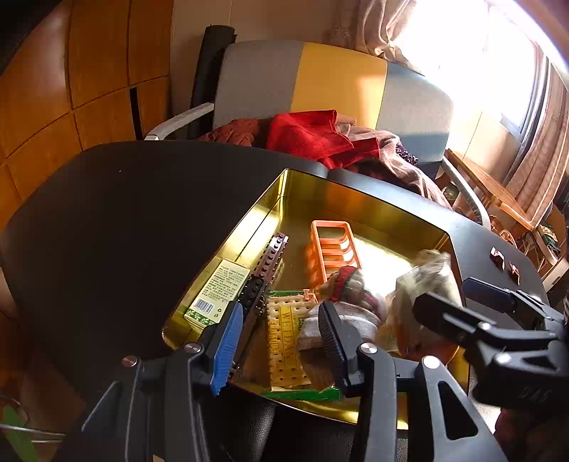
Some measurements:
Q1. Camera-wise, point (369, 140) or the gold tin at (356, 199), which is closer?
A1. gold tin at (356, 199)

Q2. Who's farther from the camera here, the cracker packet at (285, 350) or point (150, 294)?
A2. point (150, 294)

Q3. How much deeper does point (308, 220) sit in the image than the green-and-cream box at (218, 291)? Use centimetres. No need to be exact. Just the number.
A3. 13

Q4. Camera distance of point (414, 109)? Use centimetres. No need to be exact. Just the number.
A4. 68

Q5. Work out how far point (332, 69) is from the camera's viewpoint. Use centimetres. No need to be exact. Just the number.
A5. 67

Q6. Depth ordering question: point (357, 120) in front of point (323, 170) relative to the camera? True or false?
A6. False.

Q7. Estimate, in the real 3D scene, the distance from the green-and-cream box at (218, 291) to the cracker packet at (285, 350). Use centimetres. No need to be exact. Just the number.
A7. 8

